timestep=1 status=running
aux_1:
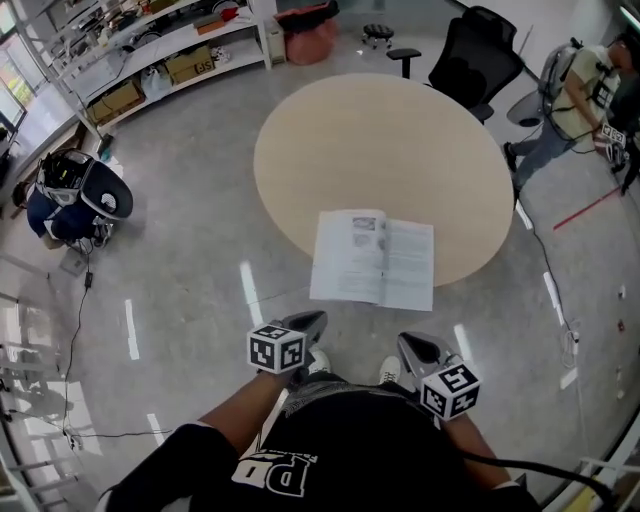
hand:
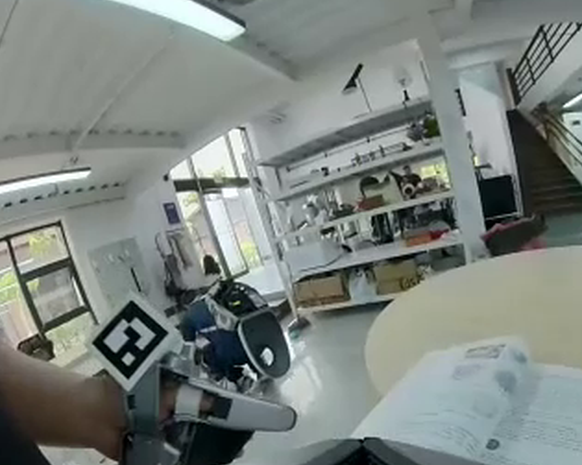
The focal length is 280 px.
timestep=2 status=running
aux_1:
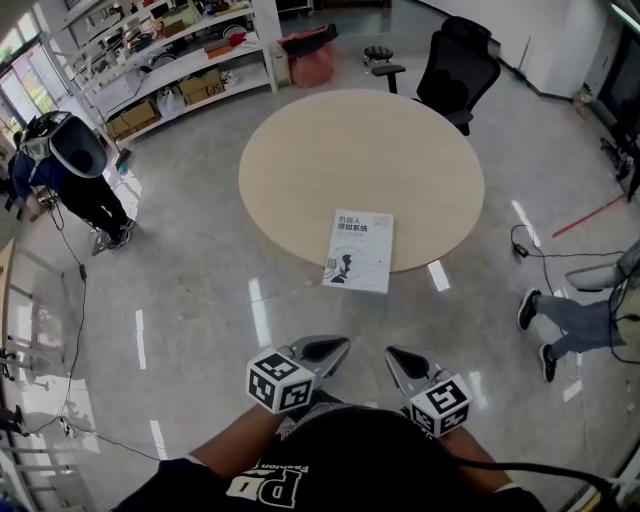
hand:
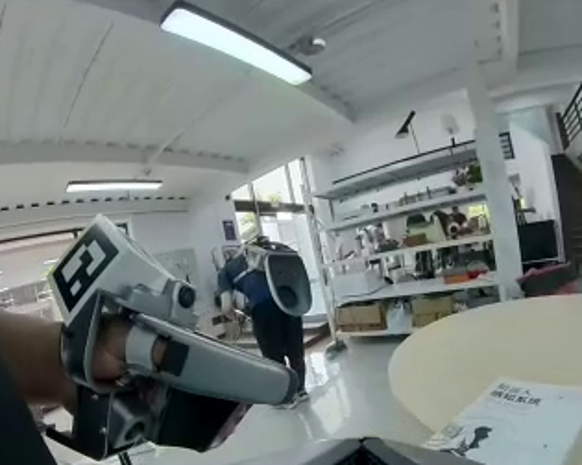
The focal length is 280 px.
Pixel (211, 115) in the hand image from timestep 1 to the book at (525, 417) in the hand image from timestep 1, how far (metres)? Approx. 4.41 m
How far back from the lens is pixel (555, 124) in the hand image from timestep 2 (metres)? Approx. 5.78 m
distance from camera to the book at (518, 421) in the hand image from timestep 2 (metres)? Approx. 0.25 m
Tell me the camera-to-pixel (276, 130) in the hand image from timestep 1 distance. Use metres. Approx. 8.18 m
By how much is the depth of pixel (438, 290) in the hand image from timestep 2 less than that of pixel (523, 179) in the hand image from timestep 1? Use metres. 2.16 m
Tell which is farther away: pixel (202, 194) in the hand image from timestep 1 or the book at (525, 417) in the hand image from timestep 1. Pixel (202, 194) in the hand image from timestep 1
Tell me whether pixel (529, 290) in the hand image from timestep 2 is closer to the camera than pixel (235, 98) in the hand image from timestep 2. Yes
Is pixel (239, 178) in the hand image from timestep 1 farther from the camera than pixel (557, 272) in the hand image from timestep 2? Yes
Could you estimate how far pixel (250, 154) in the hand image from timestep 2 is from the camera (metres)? Approx. 4.51 m
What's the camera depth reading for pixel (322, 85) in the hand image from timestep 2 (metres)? Approx. 2.99 m
